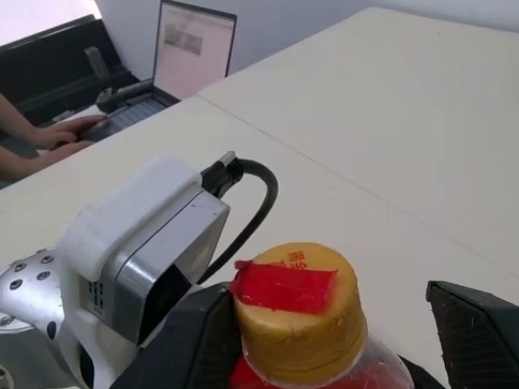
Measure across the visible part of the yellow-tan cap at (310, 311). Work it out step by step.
Physical size ≈ 2.6 cm
Edges: (240, 326), (360, 301)
Apparent size = sqrt((360 - 240)^2 + (326 - 301)^2) = 123 px
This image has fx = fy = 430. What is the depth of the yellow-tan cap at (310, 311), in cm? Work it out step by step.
Distance from the camera = focal length * physical size / apparent size = 430 * 2.6 / 123 = 9.1 cm
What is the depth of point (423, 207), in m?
0.371
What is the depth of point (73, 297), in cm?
12.7
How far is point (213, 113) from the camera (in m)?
0.575
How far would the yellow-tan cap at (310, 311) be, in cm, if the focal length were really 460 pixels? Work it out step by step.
Distance from the camera = focal length * physical size / apparent size = 460 * 2.6 / 123 = 9.7 cm
